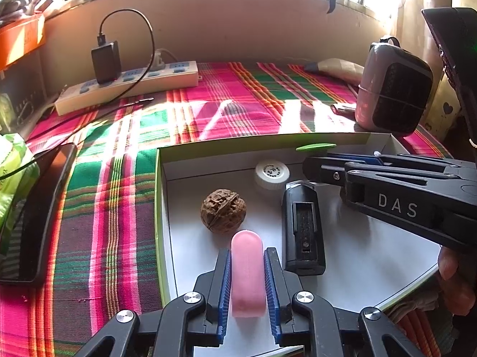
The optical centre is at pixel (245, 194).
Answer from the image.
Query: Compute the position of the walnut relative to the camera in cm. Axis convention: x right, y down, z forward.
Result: (-1.4, 0.8, 13.6)
